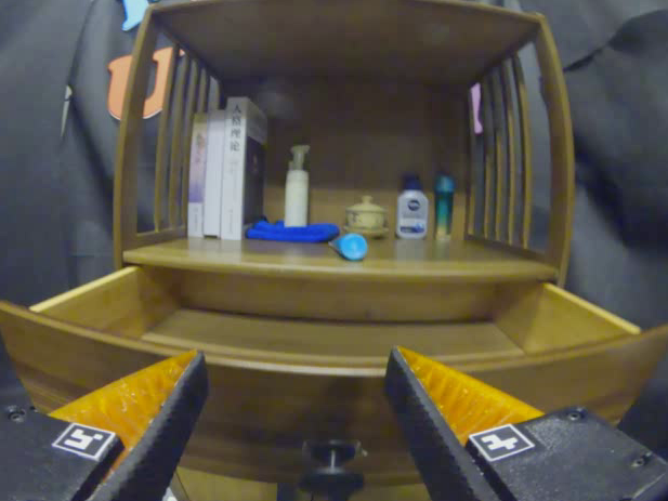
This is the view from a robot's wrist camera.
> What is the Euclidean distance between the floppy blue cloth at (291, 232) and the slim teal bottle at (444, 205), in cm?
about 31.5 cm
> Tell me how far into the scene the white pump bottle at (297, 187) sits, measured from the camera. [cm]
about 65.8 cm
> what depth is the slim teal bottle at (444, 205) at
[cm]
about 67.4 cm
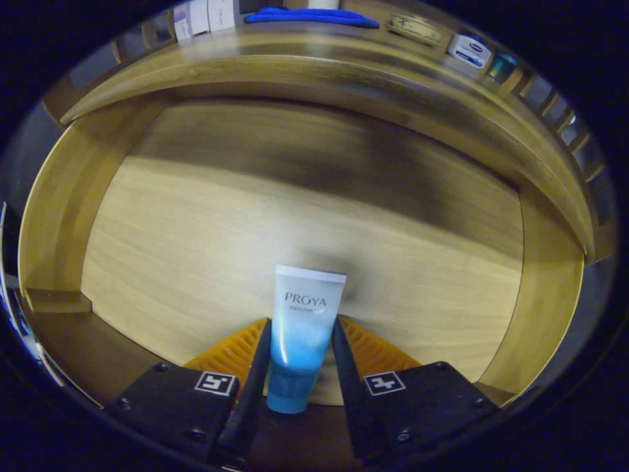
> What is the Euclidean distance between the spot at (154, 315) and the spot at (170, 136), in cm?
about 20.4 cm
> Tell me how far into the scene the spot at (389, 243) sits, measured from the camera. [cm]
about 15.0 cm
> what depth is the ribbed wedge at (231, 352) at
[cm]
about 9.1 cm
